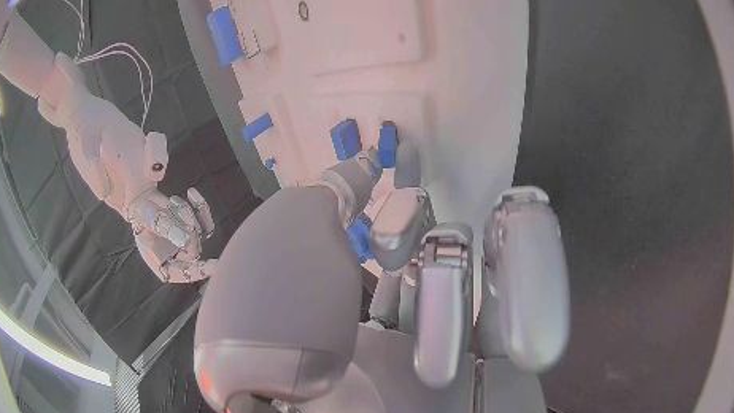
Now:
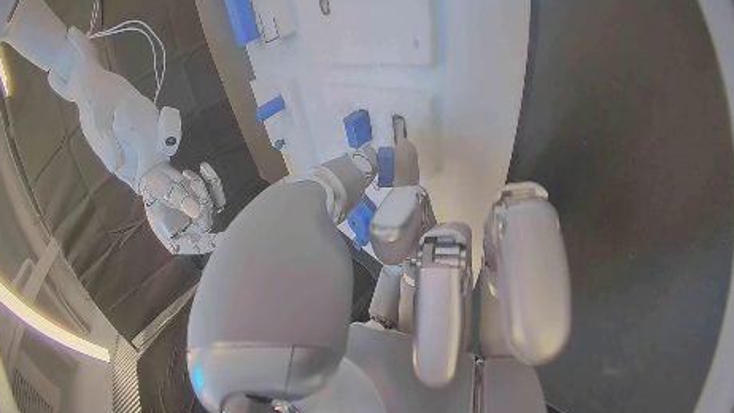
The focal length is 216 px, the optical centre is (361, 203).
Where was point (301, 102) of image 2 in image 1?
[287, 116]
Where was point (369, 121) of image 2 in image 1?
[357, 130]
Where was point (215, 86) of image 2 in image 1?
[206, 106]
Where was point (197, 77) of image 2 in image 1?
[188, 98]
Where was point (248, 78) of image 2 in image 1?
[236, 97]
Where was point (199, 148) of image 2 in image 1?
[187, 172]
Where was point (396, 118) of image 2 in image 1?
[386, 124]
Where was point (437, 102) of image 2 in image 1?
[429, 103]
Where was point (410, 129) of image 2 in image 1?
[402, 135]
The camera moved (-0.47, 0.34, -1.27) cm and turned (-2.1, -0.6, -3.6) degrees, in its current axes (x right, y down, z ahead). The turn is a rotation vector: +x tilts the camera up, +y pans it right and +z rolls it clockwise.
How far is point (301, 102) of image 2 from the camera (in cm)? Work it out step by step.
Same point in image 1: (287, 116)
Lens distortion: too large to triangulate
Estimated depth ≈ 24.6 cm
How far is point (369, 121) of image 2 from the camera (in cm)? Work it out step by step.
Same point in image 1: (357, 130)
Lens distortion: too large to triangulate
Estimated depth ≈ 16.8 cm
